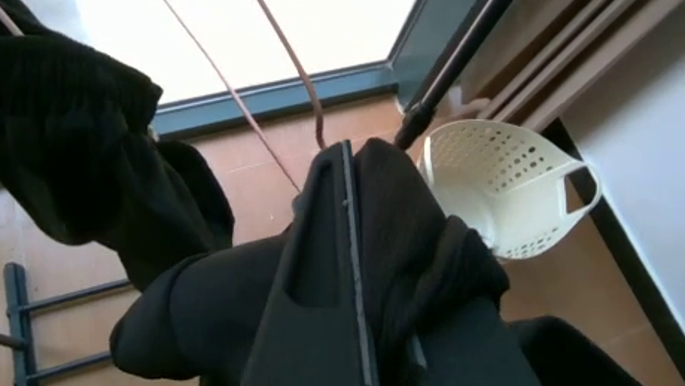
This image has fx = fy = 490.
**the spot at column 43, row 292 further than 6 feet from cam
Yes or no?**
No

**the spot at column 600, row 333 further than 2.6 feet from cam
Yes or no?**
Yes

**the spot at column 252, row 172 further than 10 feet from cam
Yes or no?**
No

**the spot at column 361, row 75 further than 7 feet from cam
Yes or no?**
No

**the spot at column 273, row 213 further than 10 feet from cam
Yes or no?**
No

**the spot at column 399, row 81 further than 10 feet from cam
Yes or no?**
No

**I need to know: is the spot at column 194, row 130 over 7 feet from the camera? Yes or no?**
No

**Could you tell me how far apart the spot at column 194, row 130 and the spot at column 399, row 81 really are?**
2.2 feet

